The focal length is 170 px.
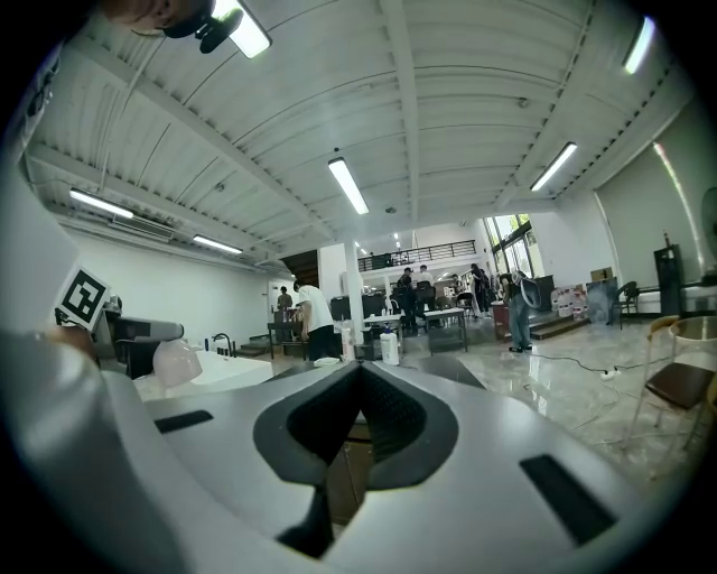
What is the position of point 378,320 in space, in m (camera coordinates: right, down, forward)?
(0.348, 0.808, 3.436)

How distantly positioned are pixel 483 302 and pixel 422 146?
446.7 cm

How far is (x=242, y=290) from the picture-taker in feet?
15.90

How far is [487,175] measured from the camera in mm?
2264

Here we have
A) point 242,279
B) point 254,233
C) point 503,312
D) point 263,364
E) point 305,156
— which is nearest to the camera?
point 263,364

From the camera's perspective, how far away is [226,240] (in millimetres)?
3489

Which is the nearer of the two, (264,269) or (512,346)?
(512,346)

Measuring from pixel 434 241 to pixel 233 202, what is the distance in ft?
19.01

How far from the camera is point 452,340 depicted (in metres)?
3.17

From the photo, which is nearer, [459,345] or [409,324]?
[459,345]

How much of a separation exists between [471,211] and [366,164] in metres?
2.73

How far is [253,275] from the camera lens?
531.9cm

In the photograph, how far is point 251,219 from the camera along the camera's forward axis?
299.9 centimetres

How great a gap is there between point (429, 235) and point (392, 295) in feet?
10.07

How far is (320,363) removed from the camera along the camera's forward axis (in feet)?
2.75

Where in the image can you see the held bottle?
[176, 361]

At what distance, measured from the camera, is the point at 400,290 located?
154.70 inches

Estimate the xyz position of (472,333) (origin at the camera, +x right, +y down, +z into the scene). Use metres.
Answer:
(2.434, 1.154, 3.245)
